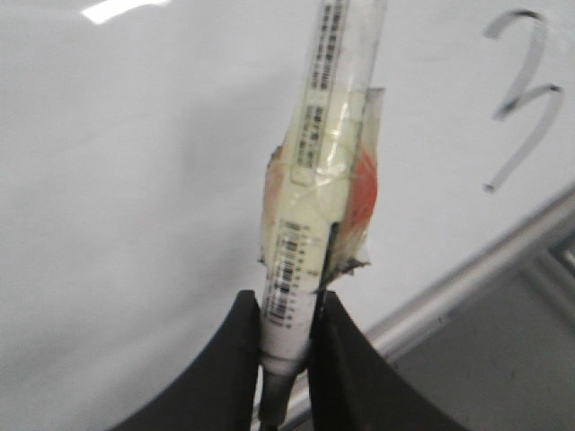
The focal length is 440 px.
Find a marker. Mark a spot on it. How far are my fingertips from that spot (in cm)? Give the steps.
Where the fingertips would meet: pixel (286, 323), depth: about 11.6 cm
Marker: pixel (310, 179), depth: about 9.0 cm
Forward = object depth - fingertip depth = 9.0 - 11.6 = -2.6 cm
Right of the fingertips: about 0.5 cm
Down from the fingertips: about -3.7 cm
Distance = sqrt(forward^2 + right^2 + down^2) = sqrt((-2.6)^2 + 0.5^2 + (-3.7)^2) = 4.5 cm
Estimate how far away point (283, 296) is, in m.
0.097
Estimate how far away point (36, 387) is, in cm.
17.2
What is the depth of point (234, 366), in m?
0.079
